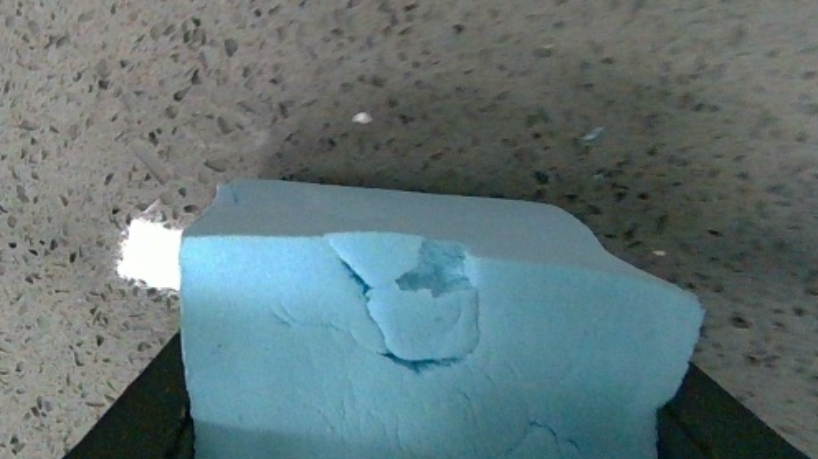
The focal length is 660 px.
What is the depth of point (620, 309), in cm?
7.2
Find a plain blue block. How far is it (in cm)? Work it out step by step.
Pixel: (415, 362)
Opposite edges: (184, 358), (688, 358)
Apparent span = 688 - 184 = 504 px
Actual span ≈ 5.6 cm
Depth = focal length * actual span / apparent span = 660 * 5.6 / 504 = 7.3 cm
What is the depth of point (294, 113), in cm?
13.0
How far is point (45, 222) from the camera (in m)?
0.138
